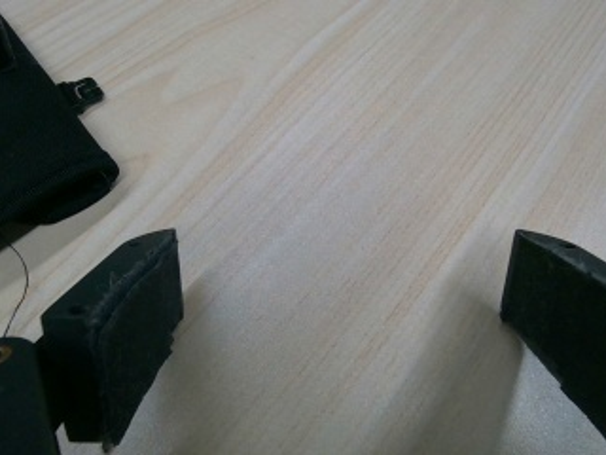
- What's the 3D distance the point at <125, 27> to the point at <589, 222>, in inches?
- 6.7 inches.
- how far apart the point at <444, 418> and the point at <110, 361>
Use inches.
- 2.8 inches.
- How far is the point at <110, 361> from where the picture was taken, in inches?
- 2.5 inches.
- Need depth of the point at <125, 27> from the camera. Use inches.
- 6.1 inches.
